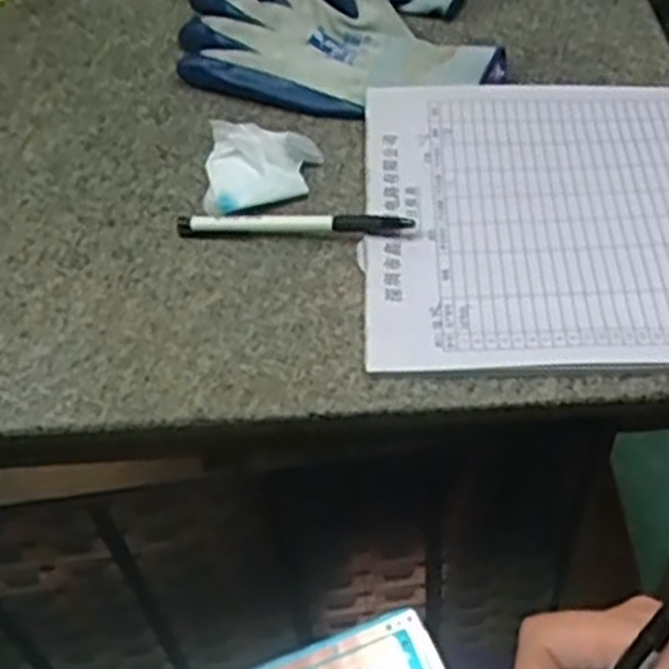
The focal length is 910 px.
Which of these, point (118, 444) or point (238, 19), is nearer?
point (118, 444)

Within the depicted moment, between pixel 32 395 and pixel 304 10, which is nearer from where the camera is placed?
pixel 32 395

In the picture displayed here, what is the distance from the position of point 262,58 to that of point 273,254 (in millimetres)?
154

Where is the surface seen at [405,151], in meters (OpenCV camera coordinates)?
(0.042, -0.108, 0.531)

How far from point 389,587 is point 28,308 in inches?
10.79

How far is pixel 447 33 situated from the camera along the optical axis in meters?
0.62

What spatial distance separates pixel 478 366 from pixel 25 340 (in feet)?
0.77

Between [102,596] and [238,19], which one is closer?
[102,596]

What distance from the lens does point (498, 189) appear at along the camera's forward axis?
0.51m

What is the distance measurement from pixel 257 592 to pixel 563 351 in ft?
0.82

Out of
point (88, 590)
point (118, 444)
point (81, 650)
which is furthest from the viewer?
point (81, 650)

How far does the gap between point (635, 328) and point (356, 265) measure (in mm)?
147

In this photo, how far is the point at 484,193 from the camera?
51.1 cm

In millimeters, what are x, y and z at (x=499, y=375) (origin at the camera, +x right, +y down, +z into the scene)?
(80, 20, 437)

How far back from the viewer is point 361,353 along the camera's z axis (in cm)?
45.3

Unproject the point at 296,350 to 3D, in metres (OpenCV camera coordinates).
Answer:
(-0.019, 0.008, 0.458)

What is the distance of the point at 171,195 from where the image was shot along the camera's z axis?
1.757 feet

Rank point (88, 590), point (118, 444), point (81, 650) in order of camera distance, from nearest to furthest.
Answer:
point (118, 444) < point (88, 590) < point (81, 650)

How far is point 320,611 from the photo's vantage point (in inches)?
22.94

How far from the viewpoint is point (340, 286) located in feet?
1.58

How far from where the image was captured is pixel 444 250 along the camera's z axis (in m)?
0.49

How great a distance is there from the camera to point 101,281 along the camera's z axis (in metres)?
0.50

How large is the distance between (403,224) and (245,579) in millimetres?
229
